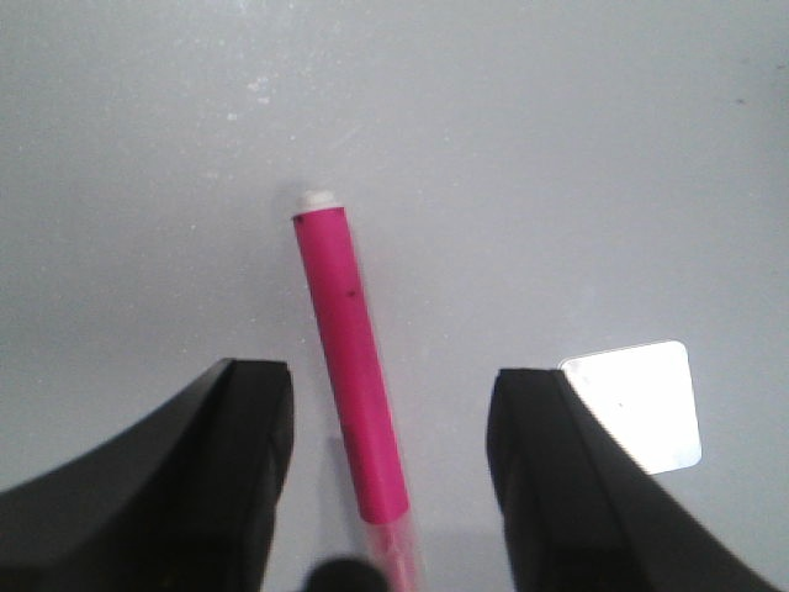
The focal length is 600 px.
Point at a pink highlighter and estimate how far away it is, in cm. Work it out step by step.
Pixel: (322, 225)
Edges: (334, 398), (385, 386)
Apparent size = √((385 - 334)² + (398 - 386)²) = 52 px
Real size ≈ 1.5 cm
Distance = focal length × real size / apparent size = 600 × 1.5 / 52 = 17.3 cm
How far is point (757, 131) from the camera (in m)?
0.191
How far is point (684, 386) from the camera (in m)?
0.192
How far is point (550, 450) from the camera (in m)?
0.089
